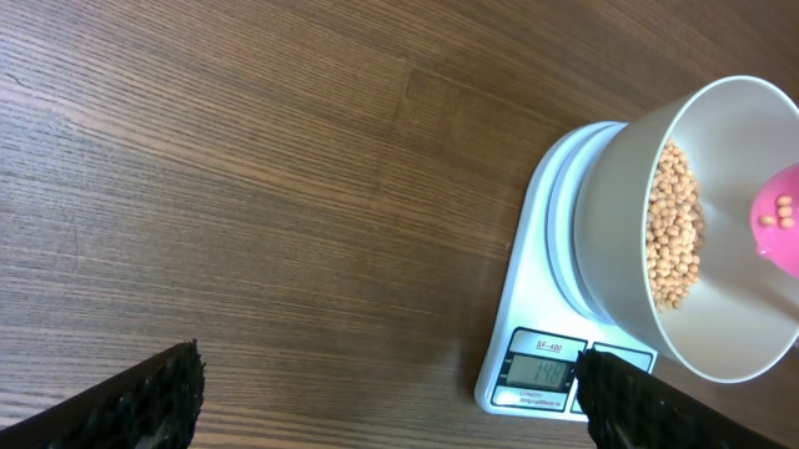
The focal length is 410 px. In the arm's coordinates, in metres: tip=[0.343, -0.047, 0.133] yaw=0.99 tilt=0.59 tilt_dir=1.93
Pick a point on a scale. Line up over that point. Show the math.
Scale: pixel (553, 323)
Spot straight below the gripper: (305, 286)
Error right in the image ~ 0.160 m
Error up in the image ~ -0.028 m
Image right, in the arm's axes = (cos(yaw), sin(yaw)) = (cos(0.99), sin(0.99)) = (0.549, 0.836)
Image up, in the arm's axes = (-sin(yaw), cos(yaw)) = (-0.836, 0.549)
Move = error right * image right + error up * image up = 0.160 * (0.549, 0.836) + (-0.028) * (-0.836, 0.549) = (0.111, 0.118) m
Target = tip + move = (0.343, -0.047) + (0.111, 0.118) = (0.454, 0.071) m
Distance to move = sqrt(0.111**2 + 0.118**2) = 0.162 m
Lined up before moving (within 0.02 m)? 0.162 >= 0.02, so no
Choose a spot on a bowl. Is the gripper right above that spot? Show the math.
Bowl: pixel (730, 124)
Spot straight below the gripper: (305, 286)
Error right in the image ~ 0.253 m
Error up in the image ~ 0.103 m
Image right, in the arm's axes = (cos(yaw), sin(yaw)) = (cos(0.99), sin(0.99)) = (0.549, 0.836)
Image up, in the arm's axes = (-sin(yaw), cos(yaw)) = (-0.836, 0.549)
Move = error right * image right + error up * image up = 0.253 * (0.549, 0.836) + 0.103 * (-0.836, 0.549) = (0.053, 0.268) m
Target = tip + move = (0.343, -0.047) + (0.053, 0.268) = (0.396, 0.221) m
Distance to move = sqrt(0.053**2 + 0.268**2) = 0.273 m
Lined up (within 0.02 m)? 0.273 >= 0.02, so no
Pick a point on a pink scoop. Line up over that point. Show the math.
Pink scoop: pixel (778, 241)
Spot straight below the gripper: (305, 286)
Error right in the image ~ 0.252 m
Error up in the image ~ 0.029 m
Image right, in the arm's axes = (cos(yaw), sin(yaw)) = (cos(0.99), sin(0.99)) = (0.549, 0.836)
Image up, in the arm's axes = (-sin(yaw), cos(yaw)) = (-0.836, 0.549)
Move = error right * image right + error up * image up = 0.252 * (0.549, 0.836) + 0.029 * (-0.836, 0.549) = (0.114, 0.227) m
Target = tip + move = (0.343, -0.047) + (0.114, 0.227) = (0.457, 0.180) m
Distance to move = sqrt(0.114**2 + 0.227**2) = 0.254 m
Lined up before moving (within 0.02 m)? 0.254 >= 0.02, so no
